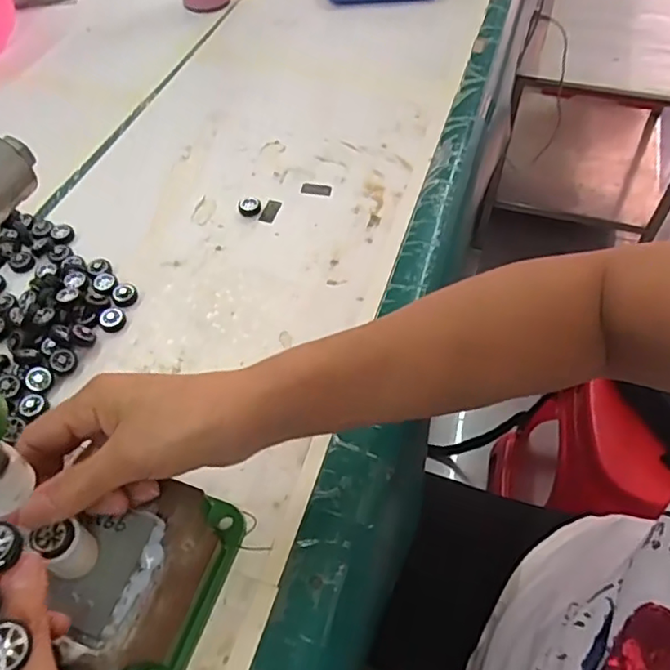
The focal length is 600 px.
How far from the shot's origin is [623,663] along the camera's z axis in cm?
25.3

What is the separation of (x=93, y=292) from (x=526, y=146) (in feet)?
4.126

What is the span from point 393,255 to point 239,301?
0.443 feet

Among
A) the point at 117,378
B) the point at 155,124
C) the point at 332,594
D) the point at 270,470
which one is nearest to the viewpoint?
the point at 117,378

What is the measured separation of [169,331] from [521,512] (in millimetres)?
373

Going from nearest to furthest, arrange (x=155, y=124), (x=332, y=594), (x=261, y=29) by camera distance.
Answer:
(x=332, y=594) → (x=155, y=124) → (x=261, y=29)

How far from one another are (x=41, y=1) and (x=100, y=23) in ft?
0.319

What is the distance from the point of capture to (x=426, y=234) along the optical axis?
0.522 metres

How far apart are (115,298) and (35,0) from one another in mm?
563

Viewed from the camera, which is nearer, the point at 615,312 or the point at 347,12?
the point at 615,312

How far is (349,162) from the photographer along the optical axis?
22.82 inches

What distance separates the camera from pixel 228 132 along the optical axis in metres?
0.610

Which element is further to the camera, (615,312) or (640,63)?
(640,63)

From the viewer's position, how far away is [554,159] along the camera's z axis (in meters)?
1.490

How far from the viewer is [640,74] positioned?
1.209 metres

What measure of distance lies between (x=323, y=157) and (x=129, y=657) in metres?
0.446

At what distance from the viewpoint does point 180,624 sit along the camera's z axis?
0.318 metres

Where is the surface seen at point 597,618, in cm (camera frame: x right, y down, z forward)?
(13.8, 14.8, 32.3)

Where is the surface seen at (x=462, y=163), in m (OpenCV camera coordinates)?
(0.122, -0.166, 0.575)

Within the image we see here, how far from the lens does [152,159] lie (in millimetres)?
577

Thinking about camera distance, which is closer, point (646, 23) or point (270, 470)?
point (270, 470)

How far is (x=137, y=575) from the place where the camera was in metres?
0.323

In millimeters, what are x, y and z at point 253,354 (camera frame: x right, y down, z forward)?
(-61, 14, 449)
